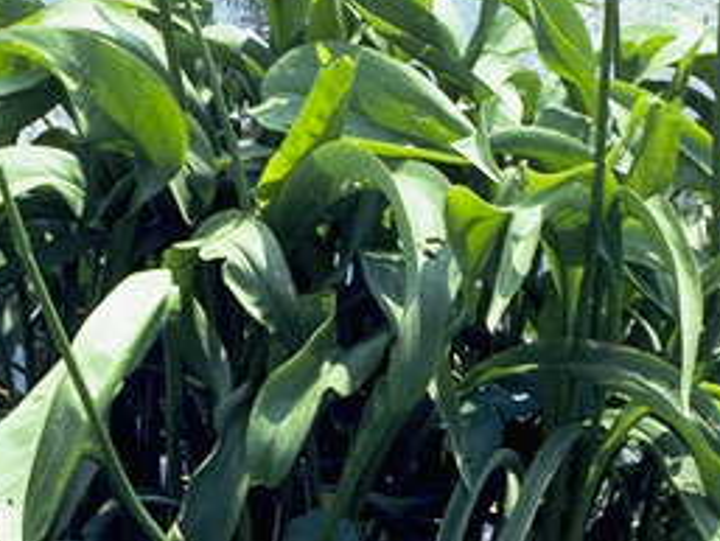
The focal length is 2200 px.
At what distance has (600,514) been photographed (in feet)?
5.14

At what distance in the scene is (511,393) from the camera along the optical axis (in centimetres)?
152

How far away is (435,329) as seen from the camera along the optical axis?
1332mm

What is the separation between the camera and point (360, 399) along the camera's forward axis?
1.52m

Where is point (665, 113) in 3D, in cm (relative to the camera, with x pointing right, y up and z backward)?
(20, 10, -148)

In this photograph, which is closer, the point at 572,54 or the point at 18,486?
the point at 18,486

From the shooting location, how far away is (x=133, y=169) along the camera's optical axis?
150 cm

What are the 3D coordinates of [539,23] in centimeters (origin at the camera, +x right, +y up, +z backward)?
(13, 18, -157)

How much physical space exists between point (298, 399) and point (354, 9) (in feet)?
1.21

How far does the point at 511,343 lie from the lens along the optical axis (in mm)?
1554

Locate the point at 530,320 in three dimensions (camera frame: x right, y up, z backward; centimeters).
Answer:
(12, -3, -153)

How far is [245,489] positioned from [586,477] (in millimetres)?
224

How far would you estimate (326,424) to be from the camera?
1513mm

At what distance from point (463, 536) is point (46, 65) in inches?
17.0

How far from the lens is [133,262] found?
1.52 meters

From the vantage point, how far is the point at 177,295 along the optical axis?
138 centimetres

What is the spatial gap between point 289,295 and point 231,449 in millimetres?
107

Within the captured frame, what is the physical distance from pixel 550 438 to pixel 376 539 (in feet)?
0.59

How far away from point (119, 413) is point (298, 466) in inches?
5.1
